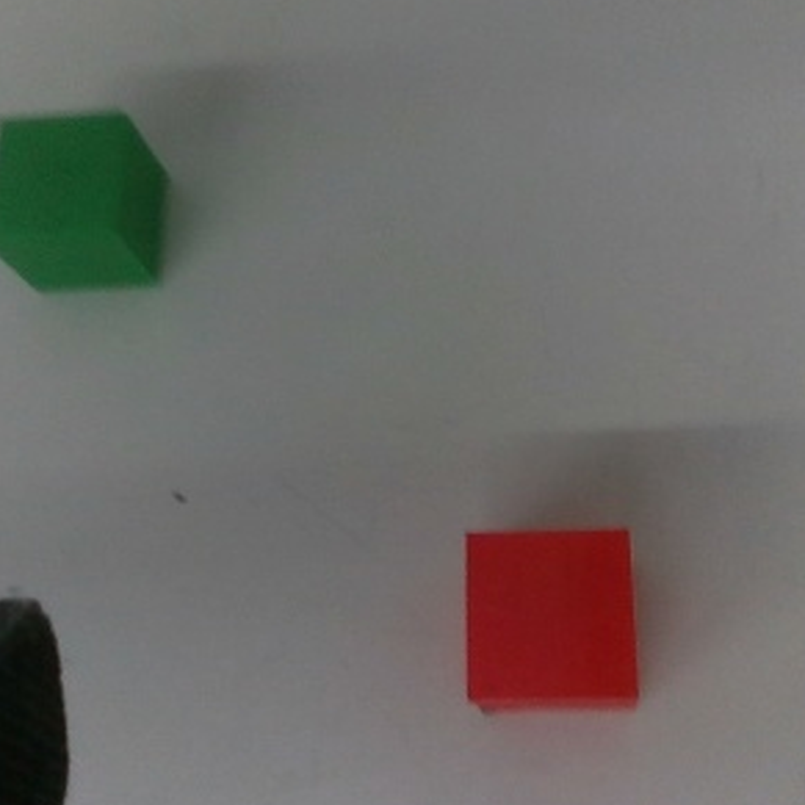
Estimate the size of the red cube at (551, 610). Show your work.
Real size ≈ 5.0 cm
Edges: (550, 533), (553, 708)
Size in pixels = sqrt((553 - 550)^2 + (708 - 533)^2) = 175 px
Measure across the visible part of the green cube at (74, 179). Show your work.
Real size ≈ 6.3 cm
Edges: (74, 117), (74, 286)
Size in pixels = 286 - 117 = 169 px
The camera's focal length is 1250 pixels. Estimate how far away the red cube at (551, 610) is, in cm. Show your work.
Depth = focal length * real size / size in pixels = 1250 * 5.0 / 175 = 35.7 cm
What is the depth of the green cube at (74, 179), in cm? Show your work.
Depth = focal length * real size / size in pixels = 1250 * 6.3 / 169 = 46.6 cm
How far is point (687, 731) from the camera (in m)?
0.400
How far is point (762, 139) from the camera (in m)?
0.464
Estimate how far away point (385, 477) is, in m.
0.443
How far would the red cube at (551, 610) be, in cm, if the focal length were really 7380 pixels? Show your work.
Depth = focal length * real size / size in pixels = 7380 * 5.0 / 175 = 210.9 cm
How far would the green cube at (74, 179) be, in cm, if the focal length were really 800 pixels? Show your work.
Depth = focal length * real size / size in pixels = 800 * 6.3 / 169 = 29.8 cm
